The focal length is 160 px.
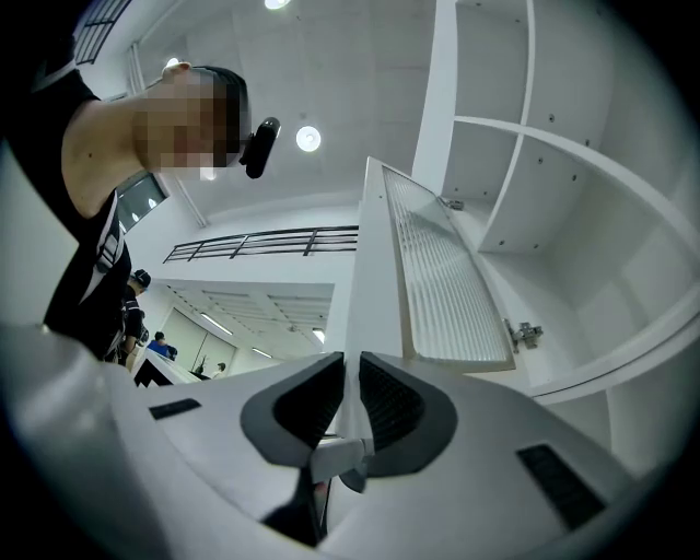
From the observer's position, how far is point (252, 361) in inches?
197.81

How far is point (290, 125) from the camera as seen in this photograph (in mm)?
2666

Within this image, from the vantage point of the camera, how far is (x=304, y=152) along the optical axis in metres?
3.127

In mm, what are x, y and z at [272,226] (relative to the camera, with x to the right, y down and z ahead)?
(-1842, -1116, 3567)

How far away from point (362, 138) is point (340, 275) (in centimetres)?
297.2

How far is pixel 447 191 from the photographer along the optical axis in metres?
0.523

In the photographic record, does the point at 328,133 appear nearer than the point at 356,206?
Yes

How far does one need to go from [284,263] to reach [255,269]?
0.475 m

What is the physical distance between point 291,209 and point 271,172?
3.510 feet

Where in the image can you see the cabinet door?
(438, 272)

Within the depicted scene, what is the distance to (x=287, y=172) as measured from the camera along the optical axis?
347.9cm

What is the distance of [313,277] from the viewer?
76.47 inches

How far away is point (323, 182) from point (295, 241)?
1830 millimetres

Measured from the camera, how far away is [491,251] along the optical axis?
0.328 m

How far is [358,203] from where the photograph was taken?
3969 millimetres

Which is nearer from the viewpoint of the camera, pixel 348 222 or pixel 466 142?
pixel 466 142

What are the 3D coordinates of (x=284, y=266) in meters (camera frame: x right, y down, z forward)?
(-0.887, -0.111, 2.100)

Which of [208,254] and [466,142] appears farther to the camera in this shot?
[208,254]
